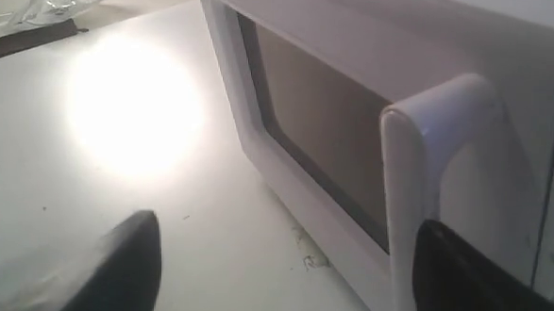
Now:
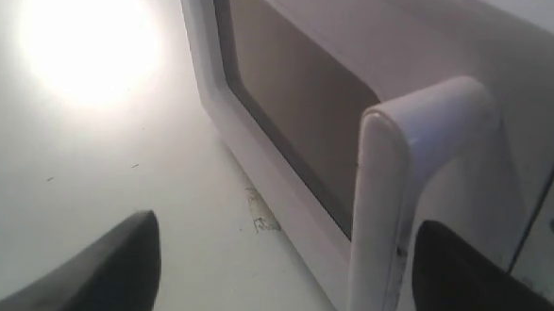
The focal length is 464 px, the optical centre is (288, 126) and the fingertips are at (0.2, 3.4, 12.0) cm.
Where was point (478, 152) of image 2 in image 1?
[490, 141]
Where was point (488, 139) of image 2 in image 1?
[496, 127]
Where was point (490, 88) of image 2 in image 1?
[490, 79]
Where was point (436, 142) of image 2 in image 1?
[447, 131]
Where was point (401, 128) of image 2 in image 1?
[414, 121]
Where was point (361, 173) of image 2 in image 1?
[386, 169]
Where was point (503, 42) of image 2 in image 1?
[494, 37]
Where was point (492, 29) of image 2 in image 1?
[483, 28]
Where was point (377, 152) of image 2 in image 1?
[397, 146]
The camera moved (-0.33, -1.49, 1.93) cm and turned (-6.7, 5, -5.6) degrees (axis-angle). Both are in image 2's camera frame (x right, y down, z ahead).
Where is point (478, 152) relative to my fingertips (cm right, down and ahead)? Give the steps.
Same point in image 1: (490, 141)
Lens distortion: small
With the camera's turn undone = (490, 141) rotated by (6.7, -5, 5.6) degrees = (444, 104)
Disparity in y = 104 − 152 = -48 px
Pixels from centre = 104 − 126 = -22 px
Depth = (focal length × move down − pixels from centre × move ahead) ÷ disparity = (464 × (-1.49) − (-22) × 1.93) ÷ (-48) = (-691.36 − (-42.46)) ÷ (-48) = -648.9 ÷ (-48) = 13.5 cm
Right of the camera = (x − centre x) × depth ÷ focal length = (478 − 288) × 13.5 ÷ 464 = 5.5 cm
Down from the camera = (y − centre y) × depth ÷ focal length = (152 − 126) × 13.5 ÷ 464 = 0.8 cm
Offset = (right, down, depth) − fingertips = (5.5, 0.8, 13.5) − (0.2, 3.4, 12.0) = (5.3, -2.6, 1.5) cm
If I closed now, would that point be between the fingertips? no
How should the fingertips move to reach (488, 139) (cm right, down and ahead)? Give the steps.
Same point in image 1: (496, 127)
Lens distortion: small
With the camera's turn undone = (496, 127) rotated by (6.7, -5, 5.6) degrees = (451, 91)
Disparity in y = 91 − 139 = -48 px
Pixels from centre = 91 − 126 = -35 px
Depth = (focal length × move down − pixels from centre × move ahead) ÷ disparity = (464 × (-1.49) − (-35) × 1.93) ÷ (-48) = (-691.36 − (-67.55)) ÷ (-48) = -623.81 ÷ (-48) = 13.0 cm
Right of the camera = (x − centre x) × depth ÷ focal length = (488 − 288) × 13.0 ÷ 464 = 5.6 cm
Down from the camera = (y − centre y) × depth ÷ focal length = (139 − 126) × 13.0 ÷ 464 = 0.4 cm
Offset = (right, down, depth) − fingertips = (5.6, 0.4, 13.0) − (0.2, 3.4, 12.0) = (5.4, -3.0, 1.0) cm
If I closed now, would that point be between the fingertips? no
